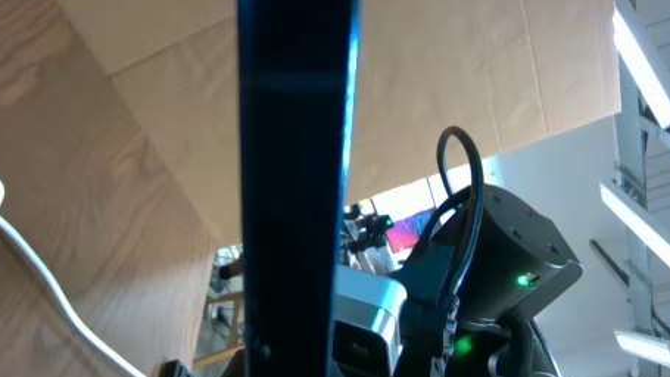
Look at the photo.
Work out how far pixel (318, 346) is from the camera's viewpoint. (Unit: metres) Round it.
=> 0.06 metres
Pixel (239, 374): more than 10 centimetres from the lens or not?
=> No
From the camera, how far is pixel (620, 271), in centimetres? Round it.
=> 443 centimetres
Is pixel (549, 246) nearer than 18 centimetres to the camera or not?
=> No
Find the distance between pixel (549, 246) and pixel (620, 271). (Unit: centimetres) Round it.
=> 486 centimetres
